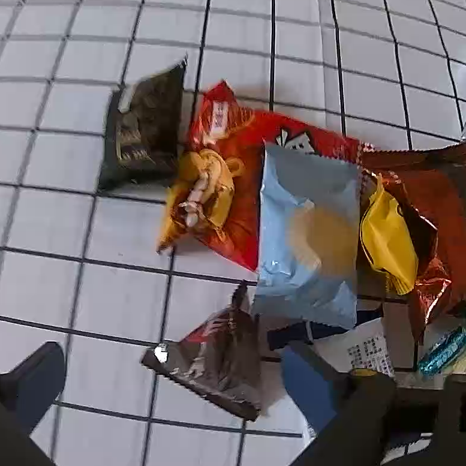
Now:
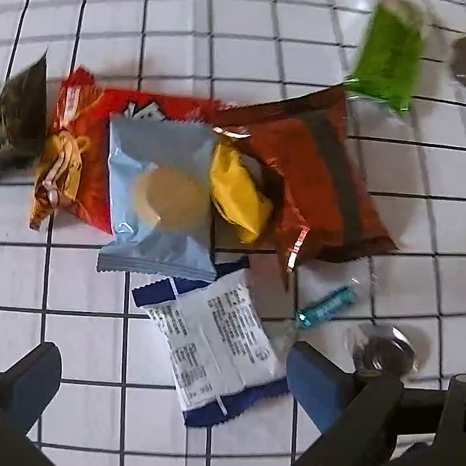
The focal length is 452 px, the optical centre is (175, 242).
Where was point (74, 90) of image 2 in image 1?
[221, 106]
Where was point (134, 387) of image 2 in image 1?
[255, 433]
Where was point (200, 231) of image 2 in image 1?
[352, 278]
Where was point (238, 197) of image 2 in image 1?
[396, 246]
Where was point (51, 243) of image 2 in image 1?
[173, 271]
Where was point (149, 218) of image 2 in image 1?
[308, 260]
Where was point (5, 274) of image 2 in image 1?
[116, 299]
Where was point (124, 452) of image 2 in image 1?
out of view
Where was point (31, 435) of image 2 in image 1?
out of view
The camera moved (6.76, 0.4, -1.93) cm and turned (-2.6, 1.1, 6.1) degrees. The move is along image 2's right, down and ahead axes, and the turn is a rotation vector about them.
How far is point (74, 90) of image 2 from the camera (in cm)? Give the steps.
Match in image 1: (221, 106)
Lens distortion: too large to triangulate
Depth by eye ≈ 23.8 cm
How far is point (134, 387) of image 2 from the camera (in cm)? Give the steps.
Match in image 1: (255, 433)
Lens distortion: too large to triangulate
Depth by eye ≈ 23.6 cm
